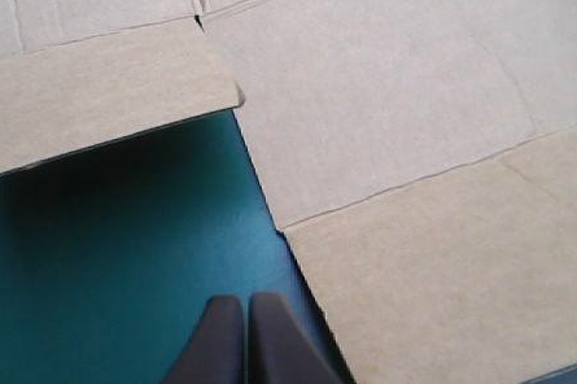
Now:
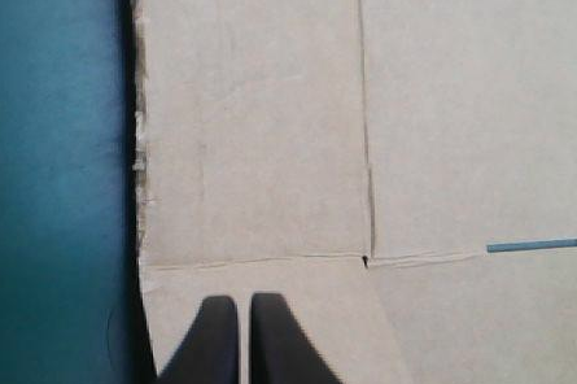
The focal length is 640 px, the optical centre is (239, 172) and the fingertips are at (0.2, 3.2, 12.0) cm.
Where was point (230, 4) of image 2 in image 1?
out of view
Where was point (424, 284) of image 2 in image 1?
[267, 18]
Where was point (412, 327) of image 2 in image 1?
[265, 55]
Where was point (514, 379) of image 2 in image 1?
[405, 67]
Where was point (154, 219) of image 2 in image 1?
out of view
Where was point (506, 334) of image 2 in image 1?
[379, 31]
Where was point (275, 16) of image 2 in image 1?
out of view
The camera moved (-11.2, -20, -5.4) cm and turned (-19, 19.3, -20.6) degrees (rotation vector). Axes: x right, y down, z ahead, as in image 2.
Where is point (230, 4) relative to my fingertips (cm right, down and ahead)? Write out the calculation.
Same point in image 1: out of view, so can't triangulate
Depth by eye ≈ 25.3 cm
Right of the camera = (x - centre x) × depth / focal length = (230 - 239) × 25.3 / 640 = -0.4 cm
Down from the camera = (y - centre y) × depth / focal length = (4 - 172) × 25.3 / 640 = -6.6 cm
Offset = (right, down, depth) - fingertips = (-0.4, -6.6, 25.3) - (0.2, 3.2, 12.0) = (-0.6, -9.8, 13.3) cm
Between the fingers? no
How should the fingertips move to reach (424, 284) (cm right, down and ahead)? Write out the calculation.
Same point in image 1: (267, 18)
Lens distortion: small
Corrected for the turn = (267, 18) rotated by (19, -19.3, 20.6) degrees = (144, -260)
Disparity in y = -260 - 284 = -544 px
Pixels from centre = -260 - 172 = -432 px
Depth = (focal length × move down - pixels from centre × move ahead) / disparity = (640 × (-20) - (-432) × (-5.4)) / (-544) = (-12800 - 2332.8) / (-544) = -15132.8 / (-544) = 27.8 cm
Right of the camera = (x - centre x) × depth / focal length = (424 - 239) × 27.8 / 640 = 8.0 cm
Down from the camera = (y - centre y) × depth / focal length = (284 - 172) × 27.8 / 640 = 4.9 cm
Offset = (right, down, depth) - fingertips = (8.0, 4.9, 27.8) - (0.2, 3.2, 12.0) = (7.8, 1.7, 15.8) cm
Between the fingers? no
